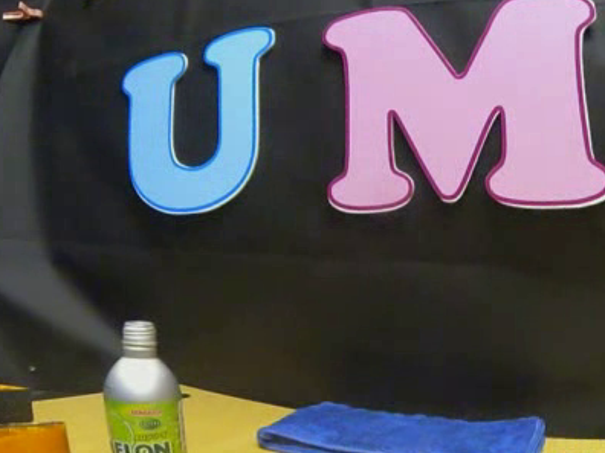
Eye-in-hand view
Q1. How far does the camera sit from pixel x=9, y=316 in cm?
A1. 102.3 cm

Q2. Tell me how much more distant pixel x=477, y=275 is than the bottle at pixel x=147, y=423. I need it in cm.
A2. 24.4 cm

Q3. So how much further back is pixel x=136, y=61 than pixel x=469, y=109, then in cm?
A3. 37.6 cm

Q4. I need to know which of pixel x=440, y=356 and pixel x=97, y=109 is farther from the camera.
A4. pixel x=97, y=109

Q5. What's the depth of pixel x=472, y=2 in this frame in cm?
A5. 58.6 cm

